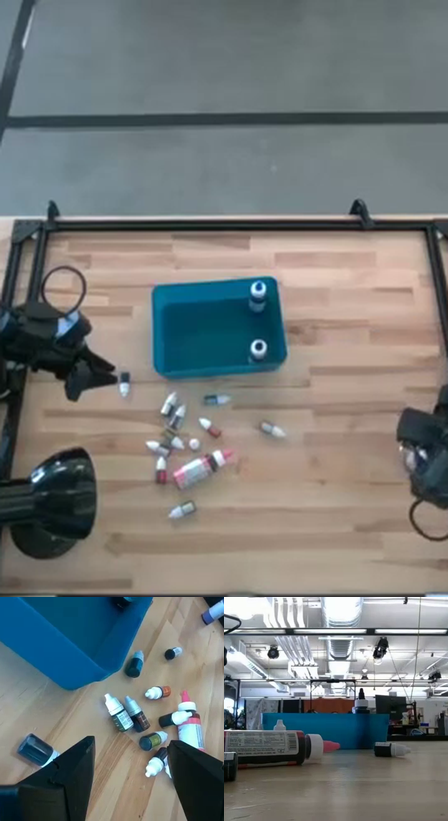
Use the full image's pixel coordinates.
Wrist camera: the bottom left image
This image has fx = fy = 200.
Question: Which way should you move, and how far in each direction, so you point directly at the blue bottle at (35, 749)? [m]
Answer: left: 0.077, then down: 0.033

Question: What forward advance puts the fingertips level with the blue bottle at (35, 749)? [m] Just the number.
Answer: 0.051

